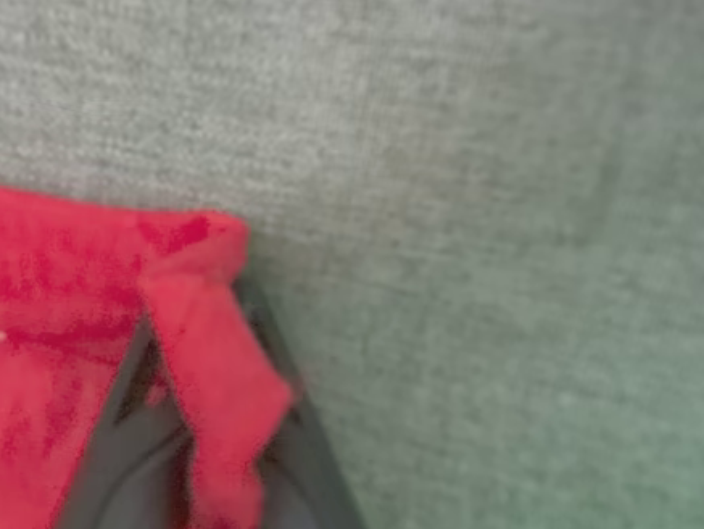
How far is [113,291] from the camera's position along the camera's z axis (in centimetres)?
8.7

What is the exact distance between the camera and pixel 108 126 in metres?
0.09

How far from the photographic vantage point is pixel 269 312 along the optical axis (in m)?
0.09

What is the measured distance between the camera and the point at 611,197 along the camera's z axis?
0.288 feet

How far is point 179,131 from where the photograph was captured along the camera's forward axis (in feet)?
0.28

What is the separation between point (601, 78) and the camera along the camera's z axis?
0.09 m

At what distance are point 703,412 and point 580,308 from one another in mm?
17

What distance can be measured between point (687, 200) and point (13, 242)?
2.86 inches

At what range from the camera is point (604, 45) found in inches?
3.38

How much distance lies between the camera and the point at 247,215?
0.09m

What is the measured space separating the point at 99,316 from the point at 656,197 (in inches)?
2.40

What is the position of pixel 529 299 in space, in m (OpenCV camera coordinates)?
(0.018, 0.004, 0.089)

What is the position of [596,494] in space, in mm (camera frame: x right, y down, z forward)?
(26, 25, 92)

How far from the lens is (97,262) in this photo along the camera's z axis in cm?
8.6

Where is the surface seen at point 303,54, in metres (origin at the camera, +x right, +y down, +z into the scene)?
(-0.005, -0.023, 0.086)

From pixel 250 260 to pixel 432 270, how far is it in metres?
0.02

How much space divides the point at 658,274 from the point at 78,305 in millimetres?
63
